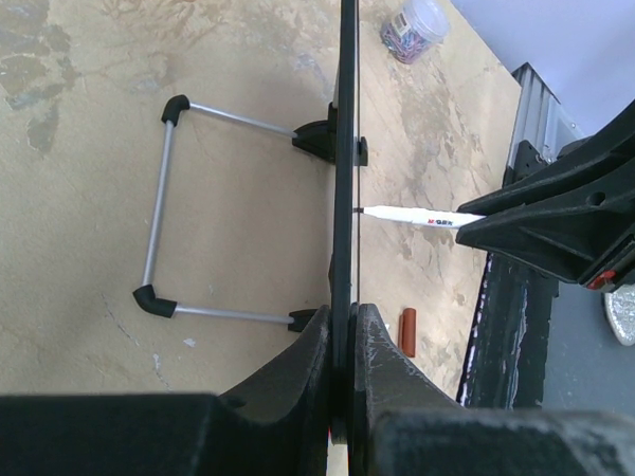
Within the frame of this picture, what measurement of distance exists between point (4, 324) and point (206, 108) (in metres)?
0.191

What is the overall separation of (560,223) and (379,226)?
0.628 feet

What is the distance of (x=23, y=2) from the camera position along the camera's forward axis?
1.022ft

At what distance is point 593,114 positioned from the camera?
0.745 m

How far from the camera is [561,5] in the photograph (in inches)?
25.41

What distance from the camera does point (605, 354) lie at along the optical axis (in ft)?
1.852

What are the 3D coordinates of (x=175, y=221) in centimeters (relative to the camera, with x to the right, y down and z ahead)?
(-9.3, -1.1, 31.6)

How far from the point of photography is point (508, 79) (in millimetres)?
684

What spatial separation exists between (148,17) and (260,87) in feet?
0.311

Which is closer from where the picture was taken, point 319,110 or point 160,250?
point 160,250

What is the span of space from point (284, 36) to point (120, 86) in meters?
0.170

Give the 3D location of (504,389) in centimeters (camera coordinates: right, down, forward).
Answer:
(18.4, 15.0, 42.7)

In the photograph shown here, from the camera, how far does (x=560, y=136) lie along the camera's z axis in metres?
0.716

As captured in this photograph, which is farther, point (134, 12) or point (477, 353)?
point (477, 353)

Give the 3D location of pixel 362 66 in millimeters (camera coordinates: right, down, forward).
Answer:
(49, -184, 484)

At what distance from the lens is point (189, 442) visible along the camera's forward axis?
3.3cm

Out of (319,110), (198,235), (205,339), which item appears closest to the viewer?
(205,339)

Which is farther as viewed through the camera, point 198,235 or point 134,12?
point 134,12

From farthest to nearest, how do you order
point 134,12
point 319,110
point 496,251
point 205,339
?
1. point 319,110
2. point 134,12
3. point 205,339
4. point 496,251

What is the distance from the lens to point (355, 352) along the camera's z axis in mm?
103

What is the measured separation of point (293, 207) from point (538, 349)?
12.63 inches

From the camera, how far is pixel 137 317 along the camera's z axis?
0.283m

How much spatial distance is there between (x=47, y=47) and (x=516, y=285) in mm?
477
